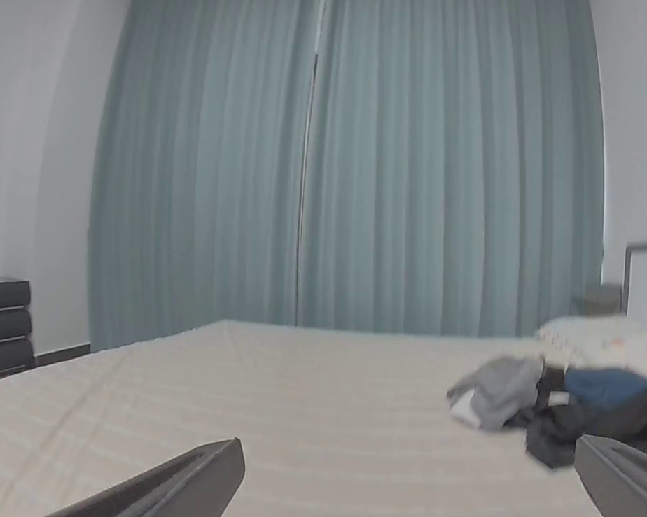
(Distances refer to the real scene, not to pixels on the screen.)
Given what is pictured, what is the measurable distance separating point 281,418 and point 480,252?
145.3 cm

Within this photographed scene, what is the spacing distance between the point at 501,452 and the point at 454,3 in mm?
2356

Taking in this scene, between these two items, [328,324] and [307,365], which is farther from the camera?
[328,324]

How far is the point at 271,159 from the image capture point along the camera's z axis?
2.090 m

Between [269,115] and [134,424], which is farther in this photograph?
[269,115]

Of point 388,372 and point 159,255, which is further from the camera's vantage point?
point 159,255

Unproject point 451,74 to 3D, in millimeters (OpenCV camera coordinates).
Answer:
(687, -1056, 1835)

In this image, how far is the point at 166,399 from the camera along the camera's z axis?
0.784 metres

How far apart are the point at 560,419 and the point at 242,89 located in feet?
7.558

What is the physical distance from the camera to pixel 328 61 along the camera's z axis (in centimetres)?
202.0

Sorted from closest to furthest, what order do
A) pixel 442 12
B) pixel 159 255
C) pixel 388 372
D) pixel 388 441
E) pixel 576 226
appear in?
pixel 388 441
pixel 388 372
pixel 576 226
pixel 442 12
pixel 159 255

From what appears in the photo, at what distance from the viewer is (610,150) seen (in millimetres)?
1538

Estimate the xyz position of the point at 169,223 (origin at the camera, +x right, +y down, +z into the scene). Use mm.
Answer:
(-973, -219, 2269)

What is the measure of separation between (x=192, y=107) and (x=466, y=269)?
1961 millimetres

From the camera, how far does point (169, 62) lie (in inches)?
91.62

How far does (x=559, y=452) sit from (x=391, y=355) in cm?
76.3

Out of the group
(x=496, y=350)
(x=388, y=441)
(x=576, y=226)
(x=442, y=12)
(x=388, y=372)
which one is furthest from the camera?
(x=442, y=12)

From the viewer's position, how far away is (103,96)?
2464 mm

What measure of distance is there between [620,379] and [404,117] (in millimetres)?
1688

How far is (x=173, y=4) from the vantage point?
7.769ft

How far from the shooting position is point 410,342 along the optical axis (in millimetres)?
1435

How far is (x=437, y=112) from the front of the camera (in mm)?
1853

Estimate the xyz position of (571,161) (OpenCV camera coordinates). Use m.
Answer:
(1.339, -0.559, 1.664)
